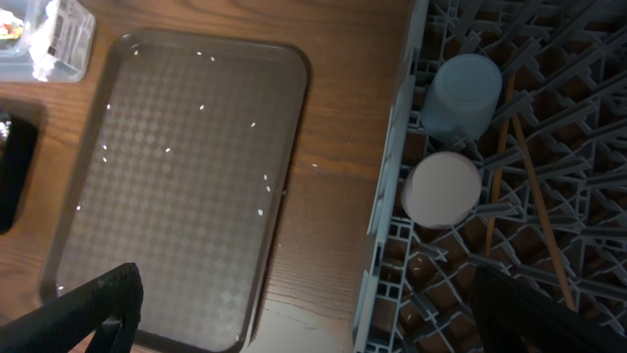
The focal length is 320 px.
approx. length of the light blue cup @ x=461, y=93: 9 cm
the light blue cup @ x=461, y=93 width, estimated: 6 cm
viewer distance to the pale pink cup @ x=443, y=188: 27 cm
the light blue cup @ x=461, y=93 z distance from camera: 28 cm
